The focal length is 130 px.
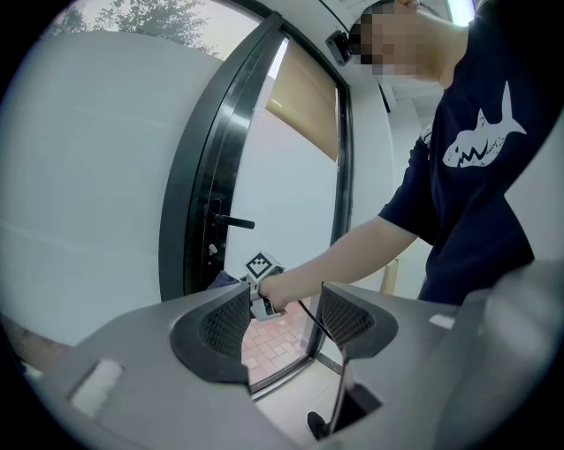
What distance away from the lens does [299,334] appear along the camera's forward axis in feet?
2.680

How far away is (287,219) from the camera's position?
0.578 metres

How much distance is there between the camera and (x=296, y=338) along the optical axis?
81.2 centimetres

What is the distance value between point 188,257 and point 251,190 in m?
0.290

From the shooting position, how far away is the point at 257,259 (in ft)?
1.077

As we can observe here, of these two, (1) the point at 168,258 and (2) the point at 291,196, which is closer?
(1) the point at 168,258

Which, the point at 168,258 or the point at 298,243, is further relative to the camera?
the point at 298,243

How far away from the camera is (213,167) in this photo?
0.328 metres

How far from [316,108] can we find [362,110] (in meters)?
0.612

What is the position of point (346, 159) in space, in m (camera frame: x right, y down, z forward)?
(0.482, -0.495, 0.885)

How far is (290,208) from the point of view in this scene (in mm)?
581

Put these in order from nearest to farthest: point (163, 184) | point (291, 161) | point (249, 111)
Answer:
1. point (163, 184)
2. point (249, 111)
3. point (291, 161)

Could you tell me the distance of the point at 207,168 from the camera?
31.4 centimetres

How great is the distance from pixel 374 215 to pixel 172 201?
3.331 feet

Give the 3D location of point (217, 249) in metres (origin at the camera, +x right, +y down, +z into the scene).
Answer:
(-0.195, 0.074, 0.376)

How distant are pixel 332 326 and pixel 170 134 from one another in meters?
0.474

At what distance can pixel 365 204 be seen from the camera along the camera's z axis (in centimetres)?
82.8

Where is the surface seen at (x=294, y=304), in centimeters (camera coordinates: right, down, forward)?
(7.5, 47.1, 71.7)

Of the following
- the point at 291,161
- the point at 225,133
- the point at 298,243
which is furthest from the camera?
the point at 298,243

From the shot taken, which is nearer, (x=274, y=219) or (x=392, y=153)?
(x=274, y=219)

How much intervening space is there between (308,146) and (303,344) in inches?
55.22

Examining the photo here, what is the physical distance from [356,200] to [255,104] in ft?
2.768

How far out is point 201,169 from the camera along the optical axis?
0.300m
